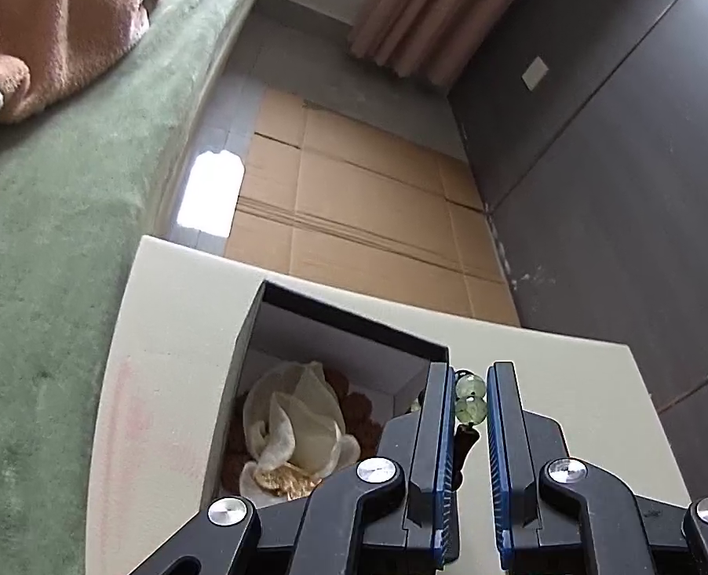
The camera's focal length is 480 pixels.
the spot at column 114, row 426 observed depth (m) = 0.205
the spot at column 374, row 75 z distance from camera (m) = 1.560
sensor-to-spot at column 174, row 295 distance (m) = 0.264
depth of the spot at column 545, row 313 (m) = 1.018
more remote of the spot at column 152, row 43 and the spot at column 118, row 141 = spot at column 152, row 43
